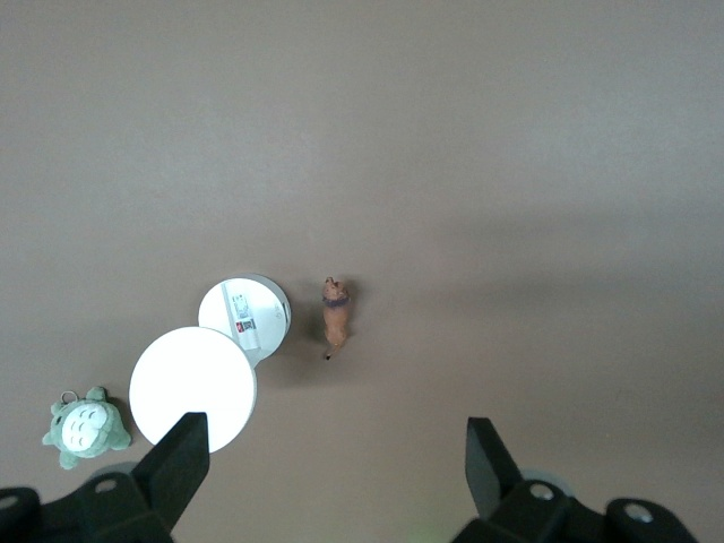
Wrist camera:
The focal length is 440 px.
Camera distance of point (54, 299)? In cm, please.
About 61.5 centimetres
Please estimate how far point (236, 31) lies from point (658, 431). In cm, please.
About 80.6 centimetres
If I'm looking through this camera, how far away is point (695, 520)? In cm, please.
About 66.4 centimetres
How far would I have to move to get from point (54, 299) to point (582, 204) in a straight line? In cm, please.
About 74.1 centimetres
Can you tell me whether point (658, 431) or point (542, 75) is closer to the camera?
Point (542, 75)
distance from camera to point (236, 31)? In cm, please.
About 54.6 centimetres
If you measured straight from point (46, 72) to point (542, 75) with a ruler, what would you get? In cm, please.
About 63.3 centimetres
